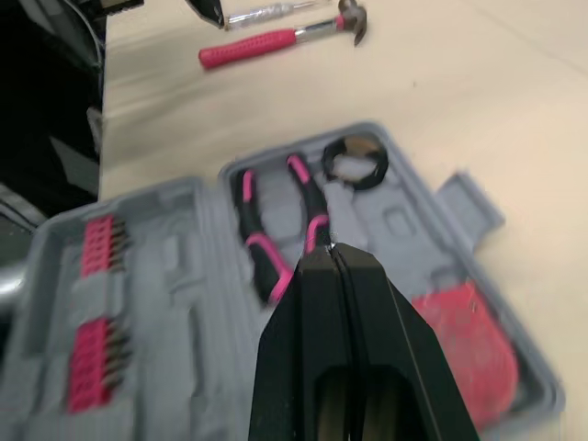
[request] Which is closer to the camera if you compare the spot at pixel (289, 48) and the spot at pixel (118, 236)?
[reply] spot at pixel (118, 236)
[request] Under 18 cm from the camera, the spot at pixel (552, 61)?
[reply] No
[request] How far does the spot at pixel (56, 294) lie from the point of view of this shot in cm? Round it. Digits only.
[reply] 22
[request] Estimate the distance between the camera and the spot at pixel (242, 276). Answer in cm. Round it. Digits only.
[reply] 21
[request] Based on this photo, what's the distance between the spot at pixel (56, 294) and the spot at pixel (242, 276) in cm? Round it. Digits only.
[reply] 12
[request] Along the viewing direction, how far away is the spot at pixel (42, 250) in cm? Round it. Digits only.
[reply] 23
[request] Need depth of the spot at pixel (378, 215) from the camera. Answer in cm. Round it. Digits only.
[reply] 22
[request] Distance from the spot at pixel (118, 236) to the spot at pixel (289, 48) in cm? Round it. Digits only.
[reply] 27
